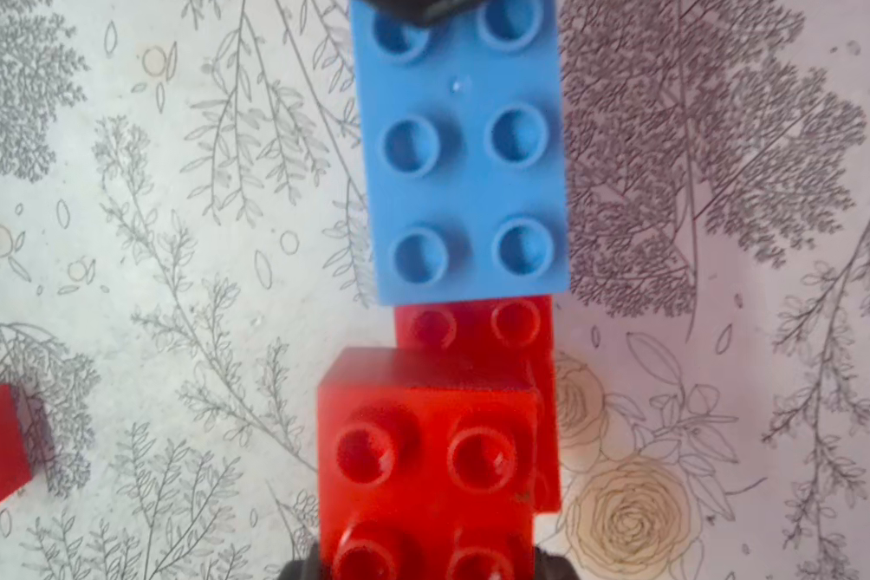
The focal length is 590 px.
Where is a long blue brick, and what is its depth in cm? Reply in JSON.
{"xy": [470, 142], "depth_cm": 8.3}
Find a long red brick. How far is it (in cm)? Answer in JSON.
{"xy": [429, 459], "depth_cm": 7.8}
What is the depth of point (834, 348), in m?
0.17
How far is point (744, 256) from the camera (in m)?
0.17
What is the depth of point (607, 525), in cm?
17.9
